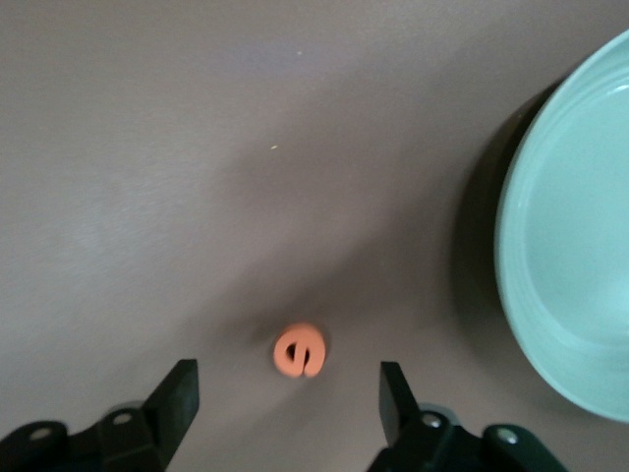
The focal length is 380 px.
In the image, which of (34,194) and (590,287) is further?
(590,287)

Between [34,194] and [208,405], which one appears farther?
[208,405]

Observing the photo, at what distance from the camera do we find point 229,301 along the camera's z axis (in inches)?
7.38

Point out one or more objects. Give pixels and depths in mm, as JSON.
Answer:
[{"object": "green plate", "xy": [581, 285], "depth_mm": 195}]

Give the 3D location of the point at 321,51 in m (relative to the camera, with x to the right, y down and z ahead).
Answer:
(0.002, -0.085, 0.173)

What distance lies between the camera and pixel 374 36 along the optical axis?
6.84 inches

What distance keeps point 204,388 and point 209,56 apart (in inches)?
6.32

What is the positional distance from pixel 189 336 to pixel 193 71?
0.126 m

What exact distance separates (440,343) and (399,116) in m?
0.118

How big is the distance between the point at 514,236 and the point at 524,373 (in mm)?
84

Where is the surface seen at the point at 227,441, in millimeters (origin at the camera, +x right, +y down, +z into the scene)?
(-47, 107, 199)

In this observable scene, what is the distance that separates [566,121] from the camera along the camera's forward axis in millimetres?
176

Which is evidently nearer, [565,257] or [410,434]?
[410,434]

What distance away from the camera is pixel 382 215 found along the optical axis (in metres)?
0.187

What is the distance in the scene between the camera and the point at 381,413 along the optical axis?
145 mm

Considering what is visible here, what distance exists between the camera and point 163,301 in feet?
0.606

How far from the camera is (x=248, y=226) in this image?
7.18 inches

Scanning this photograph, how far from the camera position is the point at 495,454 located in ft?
0.313
